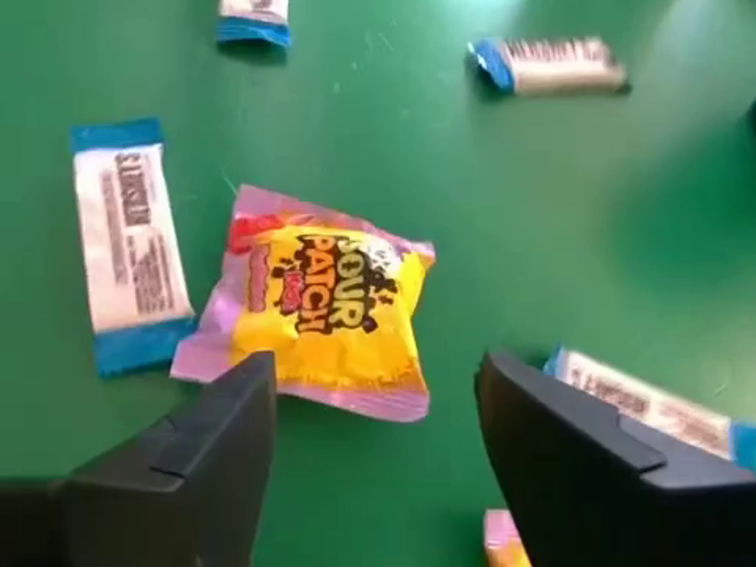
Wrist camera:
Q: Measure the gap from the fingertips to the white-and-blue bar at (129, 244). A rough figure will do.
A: about 10 cm
